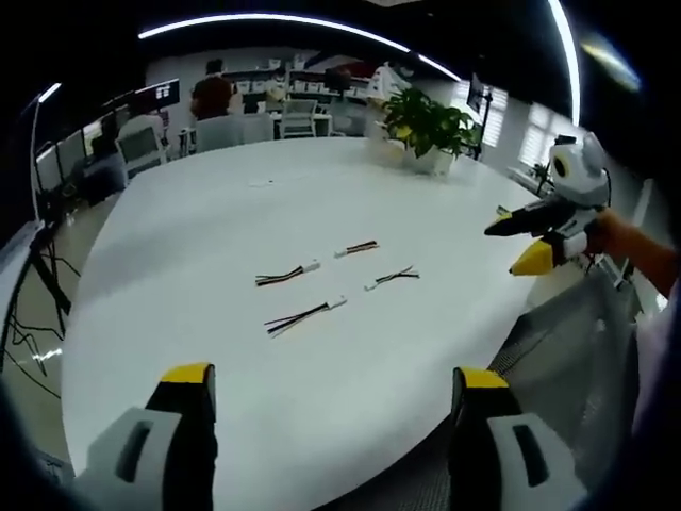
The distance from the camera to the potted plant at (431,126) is 24.7 inches.
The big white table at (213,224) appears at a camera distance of 14.8 inches.
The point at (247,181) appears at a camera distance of 21.4 inches.
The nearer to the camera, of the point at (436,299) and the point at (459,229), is the point at (436,299).
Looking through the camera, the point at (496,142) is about 128.8 inches away.
